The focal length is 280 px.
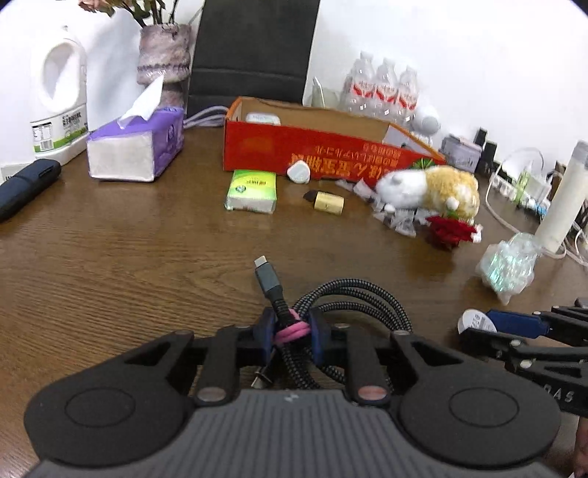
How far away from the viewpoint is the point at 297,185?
34.5 centimetres

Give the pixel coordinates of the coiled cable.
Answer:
(342, 305)

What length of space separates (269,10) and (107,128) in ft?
1.377

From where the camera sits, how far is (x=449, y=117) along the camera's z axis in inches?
25.51

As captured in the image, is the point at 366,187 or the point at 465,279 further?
the point at 366,187

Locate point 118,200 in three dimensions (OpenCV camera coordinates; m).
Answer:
(-0.195, -0.051, 0.260)

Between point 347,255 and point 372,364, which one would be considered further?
point 347,255

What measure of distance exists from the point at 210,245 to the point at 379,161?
0.838 ft

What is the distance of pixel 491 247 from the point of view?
228 mm

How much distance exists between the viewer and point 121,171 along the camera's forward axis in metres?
0.282

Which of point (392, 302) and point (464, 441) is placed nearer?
point (464, 441)

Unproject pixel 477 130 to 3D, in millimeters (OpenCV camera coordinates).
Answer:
(580, -366, 662)

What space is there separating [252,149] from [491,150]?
2.310ft

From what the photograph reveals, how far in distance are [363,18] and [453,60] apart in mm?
280

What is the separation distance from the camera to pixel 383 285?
0.222m

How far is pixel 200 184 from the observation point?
0.311 m

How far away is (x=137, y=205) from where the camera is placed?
0.257 meters

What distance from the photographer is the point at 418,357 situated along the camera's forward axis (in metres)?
0.073
